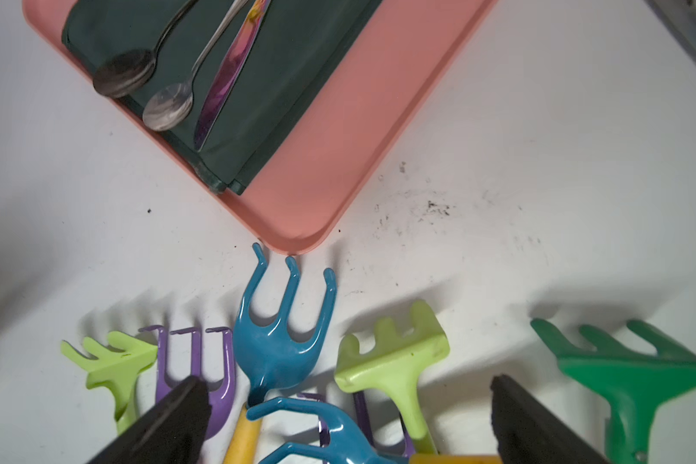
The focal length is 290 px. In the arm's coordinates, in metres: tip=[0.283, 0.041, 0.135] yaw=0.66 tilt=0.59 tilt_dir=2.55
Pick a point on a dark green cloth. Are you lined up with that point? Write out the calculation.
Dark green cloth: pixel (324, 2)
Where the gripper would land: (380, 314)
Gap right in the picture ≈ -0.042 m
Gap up in the picture ≈ 0.224 m
Picture right, in the arm's axes = (cos(yaw), sin(yaw)) = (cos(0.66), sin(0.66)) = (0.790, 0.613)
Picture up, in the arm's axes = (-sin(yaw), cos(yaw)) = (-0.613, 0.790)
Move = gap right × picture right + gap up × picture up = -0.042 × (0.790, 0.613) + 0.224 × (-0.613, 0.790) = (-0.170, 0.151) m
New position = tip + move = (0.283, 0.041) + (-0.170, 0.151) = (0.113, 0.192) m
Distance to move = √((-0.170)² + 0.151²) = 0.227 m
Lined up (within 0.02 m)? 0.227 ≥ 0.02, so no
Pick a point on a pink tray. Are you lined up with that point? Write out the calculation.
Pink tray: pixel (293, 203)
Where the gripper would land: (380, 314)
Gap right in the picture ≈ -0.068 m
Gap up in the picture ≈ 0.078 m
Picture right, in the arm's axes = (cos(yaw), sin(yaw)) = (cos(0.66), sin(0.66)) = (0.790, 0.613)
Picture up, in the arm's axes = (-sin(yaw), cos(yaw)) = (-0.613, 0.790)
Move = gap right × picture right + gap up × picture up = -0.068 × (0.790, 0.613) + 0.078 × (-0.613, 0.790) = (-0.102, 0.020) m
New position = tip + move = (0.283, 0.041) + (-0.102, 0.020) = (0.181, 0.061) m
Distance to move = √((-0.102)² + 0.020²) = 0.104 m
Lined up (within 0.02 m)? 0.104 ≥ 0.02, so no
